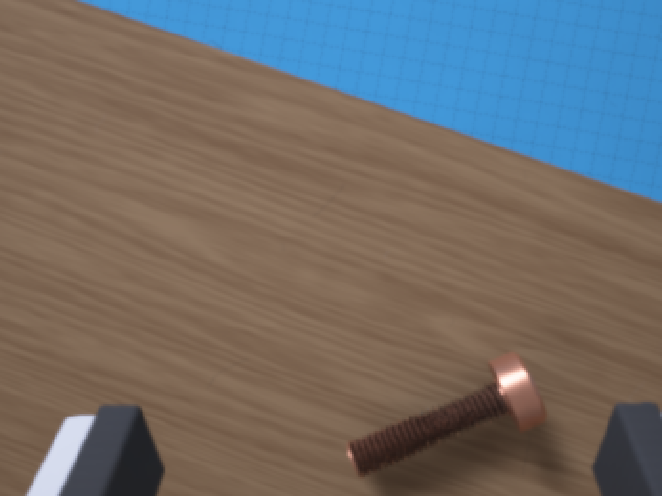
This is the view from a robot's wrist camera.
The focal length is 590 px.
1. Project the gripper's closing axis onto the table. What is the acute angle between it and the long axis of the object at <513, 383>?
~23 degrees.
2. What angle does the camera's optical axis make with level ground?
~83 degrees.
